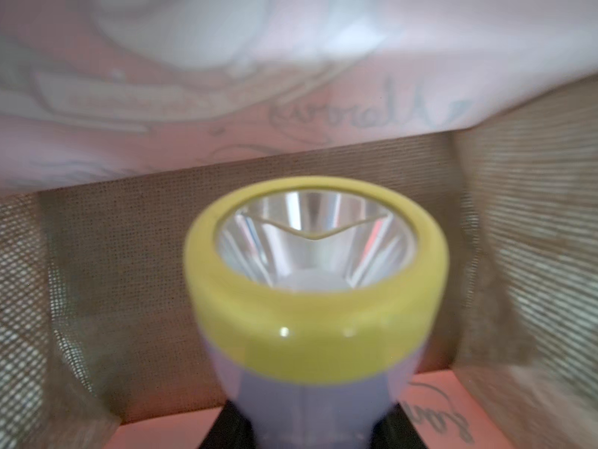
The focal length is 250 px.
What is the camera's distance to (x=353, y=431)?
0.059 m

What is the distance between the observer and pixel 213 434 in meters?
0.057

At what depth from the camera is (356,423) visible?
0.059m

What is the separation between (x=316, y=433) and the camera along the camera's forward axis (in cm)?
5.9

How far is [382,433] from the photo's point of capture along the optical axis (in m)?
0.057
